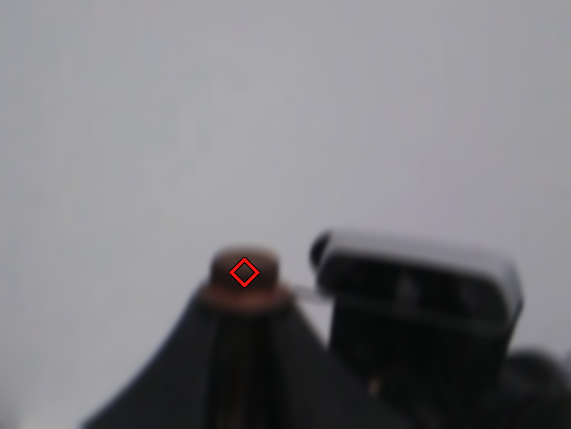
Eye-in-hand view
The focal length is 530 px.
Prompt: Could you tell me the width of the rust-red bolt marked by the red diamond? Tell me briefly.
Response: About 0.014 m.

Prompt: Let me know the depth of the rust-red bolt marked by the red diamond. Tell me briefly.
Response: Somewhere near 0.104 m.

